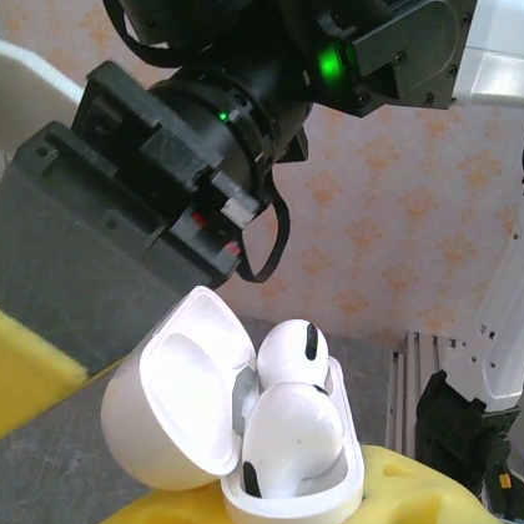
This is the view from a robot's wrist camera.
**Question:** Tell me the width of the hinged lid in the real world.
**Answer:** approximately 2.3 centimetres

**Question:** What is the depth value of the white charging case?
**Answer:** approximately 7.1 centimetres

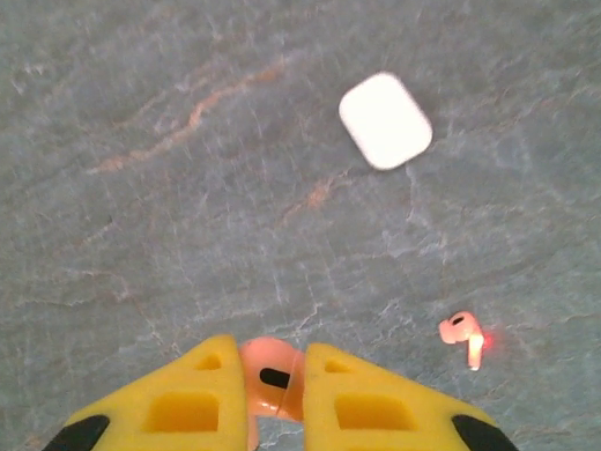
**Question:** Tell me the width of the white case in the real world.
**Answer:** approximately 4.5 centimetres

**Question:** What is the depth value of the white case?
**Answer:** approximately 28.2 centimetres

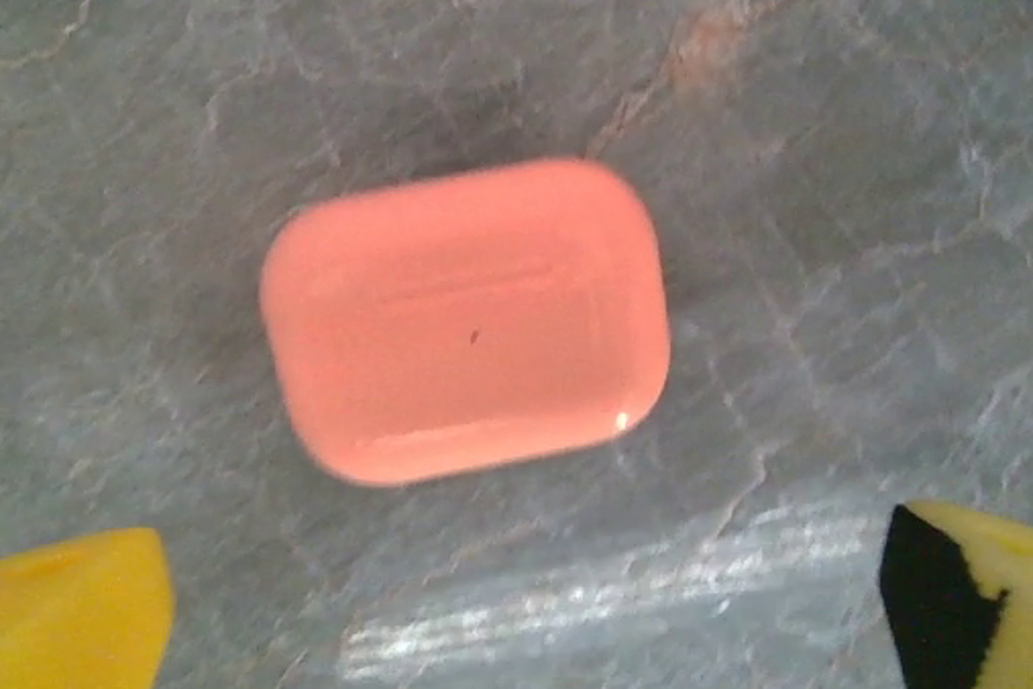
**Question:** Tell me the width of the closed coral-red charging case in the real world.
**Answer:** approximately 5.8 centimetres

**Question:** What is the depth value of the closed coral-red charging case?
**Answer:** approximately 11.6 centimetres

